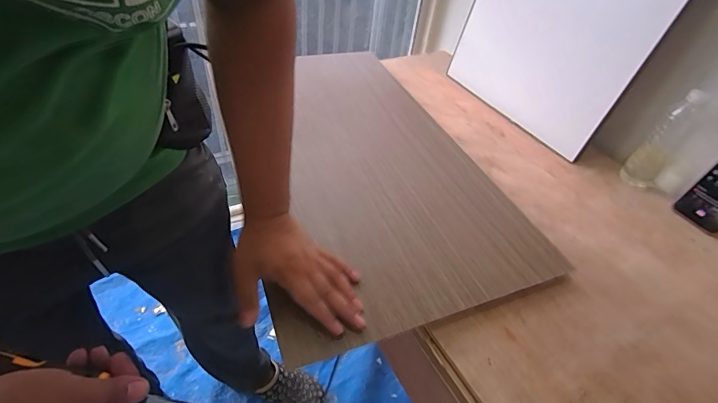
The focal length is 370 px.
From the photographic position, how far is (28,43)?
0.632ft

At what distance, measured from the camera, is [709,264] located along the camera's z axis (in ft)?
1.91

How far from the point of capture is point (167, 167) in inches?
18.37

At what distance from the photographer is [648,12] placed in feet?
2.11

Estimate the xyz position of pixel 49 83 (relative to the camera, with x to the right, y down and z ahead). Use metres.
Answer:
(-0.178, -0.068, 0.214)

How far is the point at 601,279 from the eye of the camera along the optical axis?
1.727 ft

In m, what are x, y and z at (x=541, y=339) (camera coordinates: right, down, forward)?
(0.222, 0.168, 0.453)

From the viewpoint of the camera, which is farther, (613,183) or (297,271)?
(613,183)

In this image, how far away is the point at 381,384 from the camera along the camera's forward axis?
3.219 feet

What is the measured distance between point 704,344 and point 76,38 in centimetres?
70.8

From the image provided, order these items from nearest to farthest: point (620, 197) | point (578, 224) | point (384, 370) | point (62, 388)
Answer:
point (62, 388) < point (578, 224) < point (620, 197) < point (384, 370)

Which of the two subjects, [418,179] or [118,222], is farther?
[418,179]

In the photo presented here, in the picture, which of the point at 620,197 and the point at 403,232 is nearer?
the point at 403,232

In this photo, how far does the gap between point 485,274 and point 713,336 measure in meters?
0.30

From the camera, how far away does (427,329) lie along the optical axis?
453 mm

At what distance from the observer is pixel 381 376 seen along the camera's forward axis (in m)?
0.99

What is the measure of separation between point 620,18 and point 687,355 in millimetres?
589

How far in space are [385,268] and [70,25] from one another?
391 millimetres

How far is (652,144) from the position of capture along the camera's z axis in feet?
2.17

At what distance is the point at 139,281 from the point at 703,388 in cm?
75.3

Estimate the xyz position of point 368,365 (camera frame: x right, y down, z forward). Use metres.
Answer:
(0.026, 0.444, 1.010)

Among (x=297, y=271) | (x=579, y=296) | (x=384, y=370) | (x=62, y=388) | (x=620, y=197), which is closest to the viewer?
(x=62, y=388)

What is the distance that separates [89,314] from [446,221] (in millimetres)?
540
